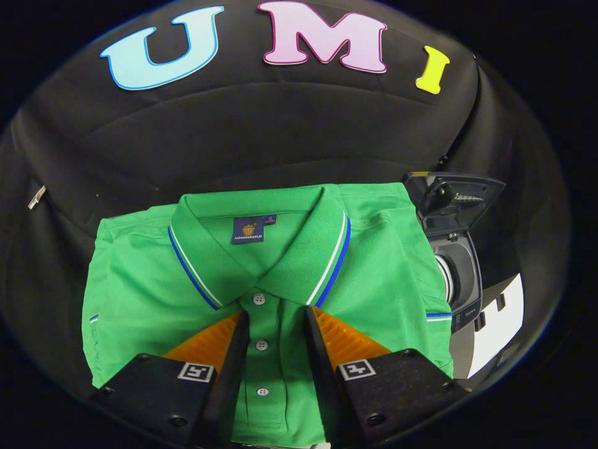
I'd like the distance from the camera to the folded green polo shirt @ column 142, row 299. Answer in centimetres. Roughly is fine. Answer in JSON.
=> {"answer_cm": 13}
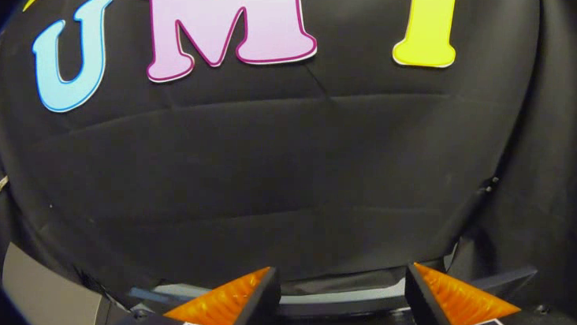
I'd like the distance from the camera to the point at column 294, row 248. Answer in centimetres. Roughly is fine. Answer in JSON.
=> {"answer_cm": 77}
